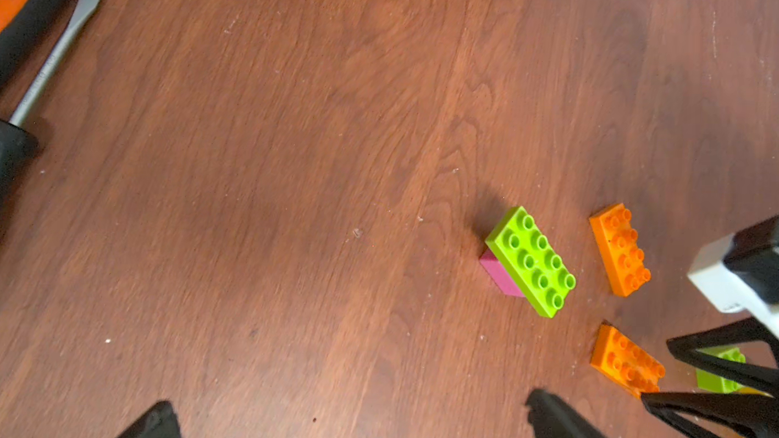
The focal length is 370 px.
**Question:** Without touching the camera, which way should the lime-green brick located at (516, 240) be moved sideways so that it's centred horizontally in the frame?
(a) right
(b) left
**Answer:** b

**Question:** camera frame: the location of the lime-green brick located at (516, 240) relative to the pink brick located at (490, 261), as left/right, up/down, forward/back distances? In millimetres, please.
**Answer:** 12 millimeters to the right / 14 millimeters up / 13 millimeters back

